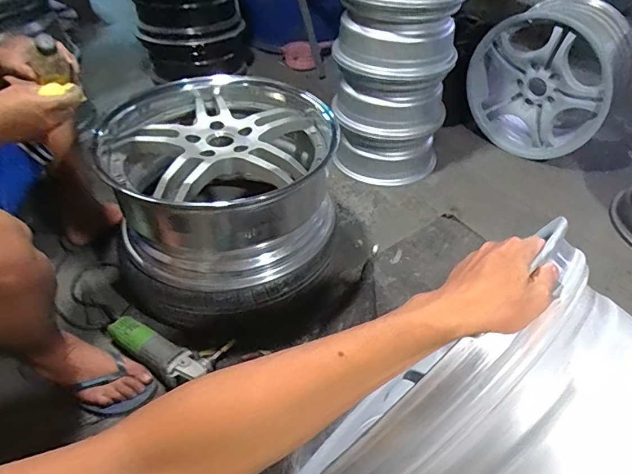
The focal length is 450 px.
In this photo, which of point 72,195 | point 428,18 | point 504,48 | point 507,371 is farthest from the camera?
point 504,48

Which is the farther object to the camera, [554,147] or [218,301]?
[554,147]

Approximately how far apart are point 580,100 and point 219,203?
3.837ft

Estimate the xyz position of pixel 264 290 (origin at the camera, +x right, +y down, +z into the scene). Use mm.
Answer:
(-106, 111, 947)

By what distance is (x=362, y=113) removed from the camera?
1.378 meters

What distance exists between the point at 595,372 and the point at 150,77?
2.264m

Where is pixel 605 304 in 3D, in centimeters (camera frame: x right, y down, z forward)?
(29.8, 6.9, 44.2)

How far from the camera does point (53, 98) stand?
2.325 ft

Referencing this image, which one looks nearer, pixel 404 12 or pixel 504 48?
pixel 404 12

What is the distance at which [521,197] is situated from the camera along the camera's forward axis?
140.0 cm

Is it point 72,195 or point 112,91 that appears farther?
point 112,91

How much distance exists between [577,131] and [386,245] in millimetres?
753

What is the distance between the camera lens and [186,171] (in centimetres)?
87.7

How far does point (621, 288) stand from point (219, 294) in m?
0.953

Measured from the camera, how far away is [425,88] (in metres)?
1.278

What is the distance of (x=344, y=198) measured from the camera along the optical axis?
4.585 feet

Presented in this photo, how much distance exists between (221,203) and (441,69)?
78.9cm

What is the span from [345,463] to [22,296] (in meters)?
0.495

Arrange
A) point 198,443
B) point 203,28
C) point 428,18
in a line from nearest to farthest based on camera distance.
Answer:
point 198,443, point 428,18, point 203,28

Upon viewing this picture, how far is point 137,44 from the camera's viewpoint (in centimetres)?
211.2

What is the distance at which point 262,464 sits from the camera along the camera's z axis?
0.314 meters

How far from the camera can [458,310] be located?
31.3cm

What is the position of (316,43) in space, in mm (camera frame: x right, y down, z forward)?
(3, -924, 2140)
